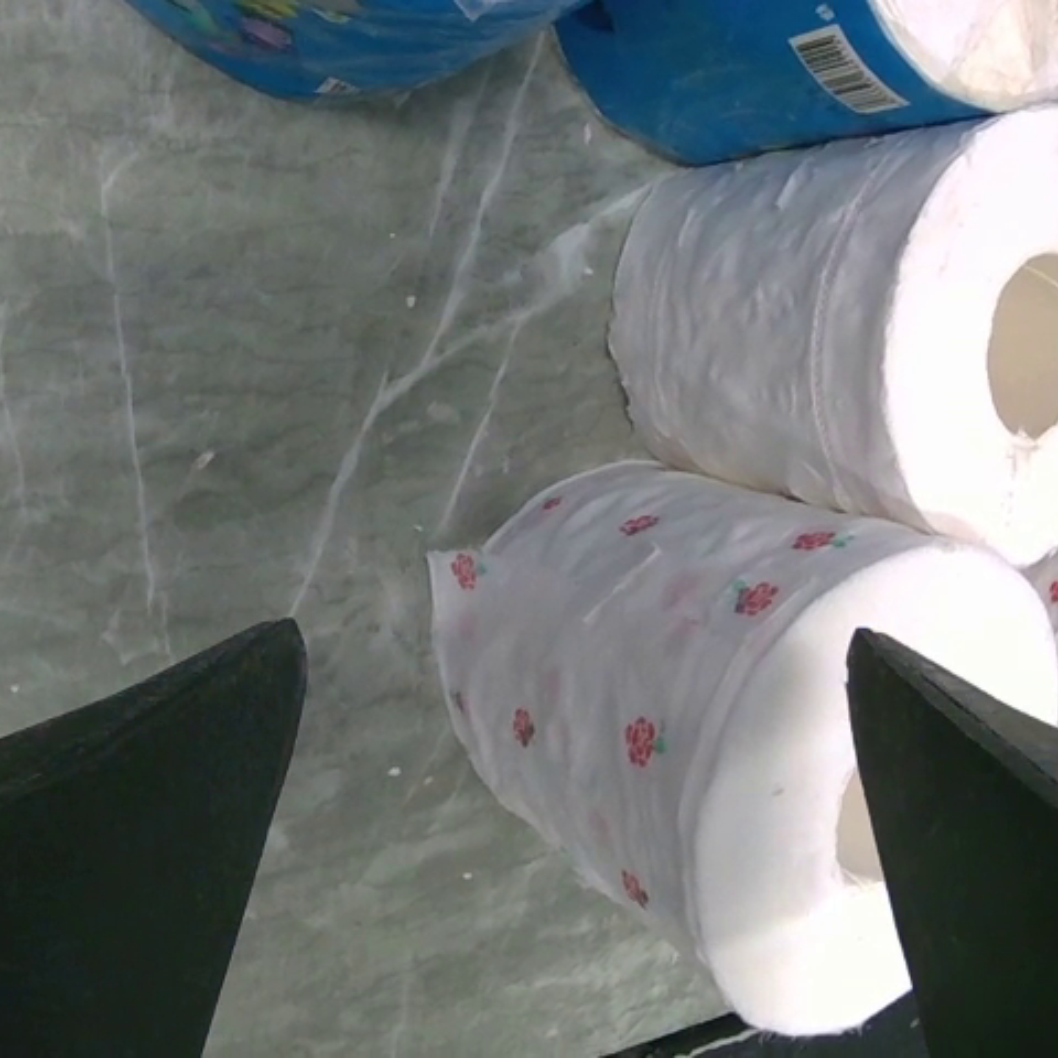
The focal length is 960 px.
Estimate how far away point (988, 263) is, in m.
0.197
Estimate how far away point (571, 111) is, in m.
0.249
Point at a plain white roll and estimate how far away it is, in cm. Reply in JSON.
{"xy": [889, 296], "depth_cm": 18.7}
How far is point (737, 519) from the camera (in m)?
0.213
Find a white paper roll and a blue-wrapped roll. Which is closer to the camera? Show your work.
White paper roll: at (649, 616), depth ≈ 19.6 cm
Blue-wrapped roll: at (311, 49), depth ≈ 17.5 cm
Depths: 17.5 < 19.6
Closer: blue-wrapped roll
